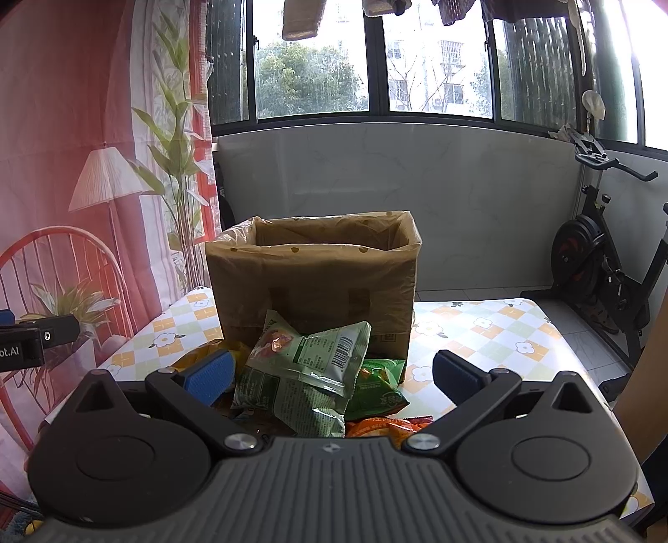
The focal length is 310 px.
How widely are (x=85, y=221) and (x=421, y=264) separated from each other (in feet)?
5.43

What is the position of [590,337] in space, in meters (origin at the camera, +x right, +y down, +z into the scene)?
(1.377, 0.325, 1.207)

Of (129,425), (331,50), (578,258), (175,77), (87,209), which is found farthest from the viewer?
(331,50)

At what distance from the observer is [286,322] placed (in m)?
0.40

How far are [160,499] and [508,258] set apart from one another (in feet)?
6.70

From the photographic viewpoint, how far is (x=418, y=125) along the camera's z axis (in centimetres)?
148.0

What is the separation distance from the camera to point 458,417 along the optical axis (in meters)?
0.06

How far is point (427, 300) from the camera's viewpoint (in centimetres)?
174.2

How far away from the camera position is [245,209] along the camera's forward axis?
171.6 centimetres

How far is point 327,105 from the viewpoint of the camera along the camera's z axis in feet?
5.25

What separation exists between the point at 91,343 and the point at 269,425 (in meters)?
0.46

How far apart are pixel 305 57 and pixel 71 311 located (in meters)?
1.73

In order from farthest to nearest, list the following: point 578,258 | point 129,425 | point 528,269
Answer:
point 528,269
point 578,258
point 129,425

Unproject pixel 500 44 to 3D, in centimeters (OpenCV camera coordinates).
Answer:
(107.8, -147.2, 134.4)

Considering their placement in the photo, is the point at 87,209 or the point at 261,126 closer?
the point at 87,209

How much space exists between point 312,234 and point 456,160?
4.308 ft

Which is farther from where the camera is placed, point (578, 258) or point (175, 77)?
point (578, 258)

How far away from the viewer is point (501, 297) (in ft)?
5.52

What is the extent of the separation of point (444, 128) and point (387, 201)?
20.95 inches

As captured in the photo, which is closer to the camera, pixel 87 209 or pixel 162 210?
pixel 87 209

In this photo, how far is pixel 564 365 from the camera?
0.44 m

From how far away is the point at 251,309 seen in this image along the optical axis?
1.478ft

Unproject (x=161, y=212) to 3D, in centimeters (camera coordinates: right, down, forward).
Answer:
(-45.7, -17.2, 73.9)
